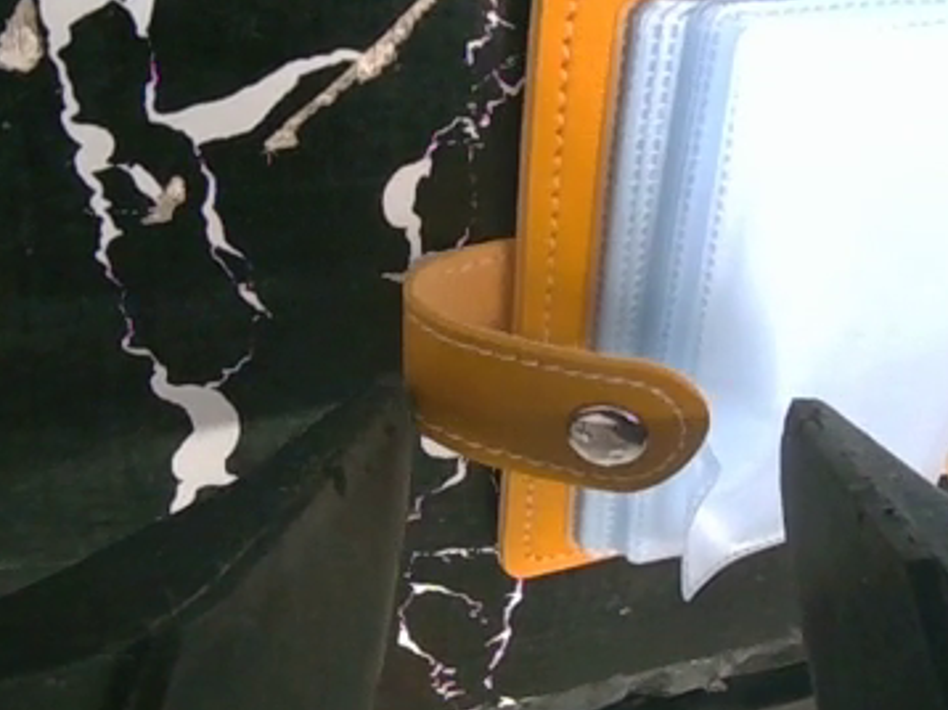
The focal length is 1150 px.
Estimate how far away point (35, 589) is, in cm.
8.5
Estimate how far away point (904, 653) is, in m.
0.087
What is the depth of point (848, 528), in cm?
10.6
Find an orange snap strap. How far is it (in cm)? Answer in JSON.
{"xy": [554, 393], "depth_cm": 13.5}
